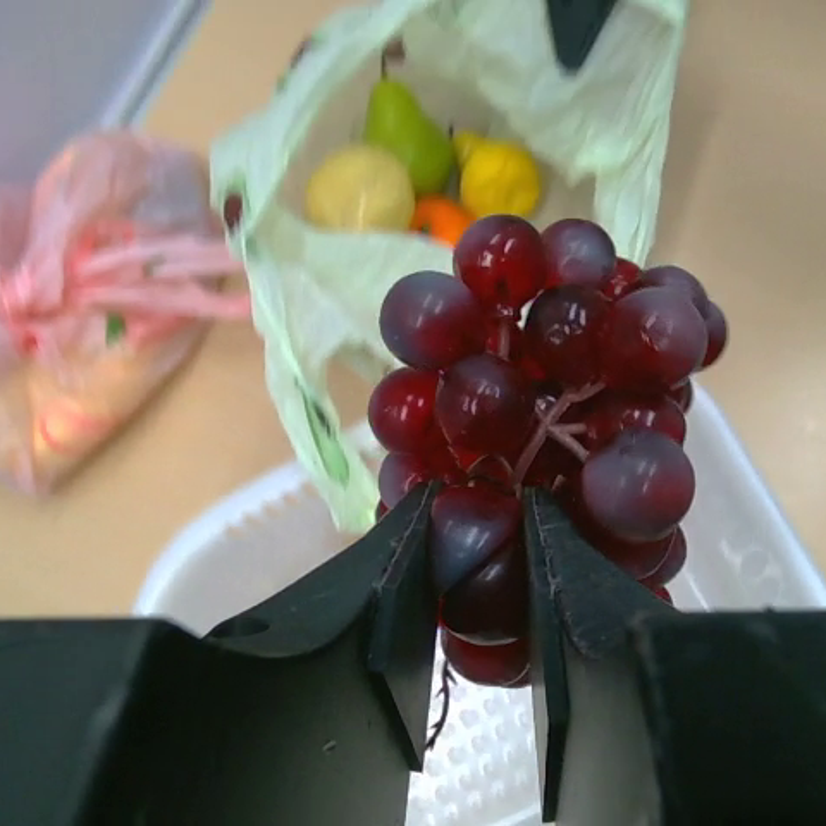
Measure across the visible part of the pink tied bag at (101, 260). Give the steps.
True span ≈ 23.7 cm
Opposite edges: (101, 135), (101, 444)
Span in the image = 444 − 135 = 309 px
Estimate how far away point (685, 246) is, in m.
0.531
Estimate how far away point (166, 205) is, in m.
0.503
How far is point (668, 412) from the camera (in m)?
0.144
